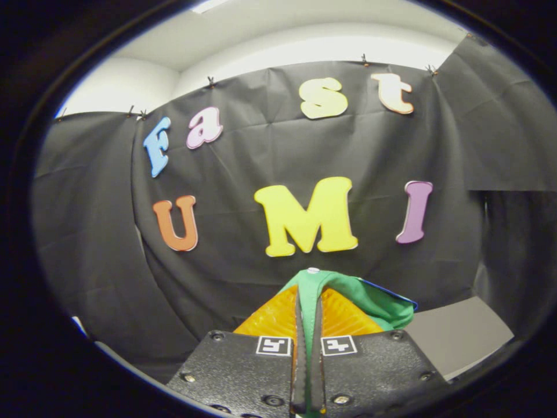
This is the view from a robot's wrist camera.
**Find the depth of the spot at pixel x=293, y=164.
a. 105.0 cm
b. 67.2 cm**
b. 67.2 cm

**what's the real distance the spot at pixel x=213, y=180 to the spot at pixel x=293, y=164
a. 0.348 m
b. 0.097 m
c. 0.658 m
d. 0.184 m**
a. 0.348 m

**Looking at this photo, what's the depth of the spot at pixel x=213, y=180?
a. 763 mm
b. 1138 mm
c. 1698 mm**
a. 763 mm

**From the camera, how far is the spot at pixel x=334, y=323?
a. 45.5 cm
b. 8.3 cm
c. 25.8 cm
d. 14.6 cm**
b. 8.3 cm

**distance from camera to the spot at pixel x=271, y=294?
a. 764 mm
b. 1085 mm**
a. 764 mm

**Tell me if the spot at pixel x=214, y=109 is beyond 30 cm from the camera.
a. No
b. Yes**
b. Yes

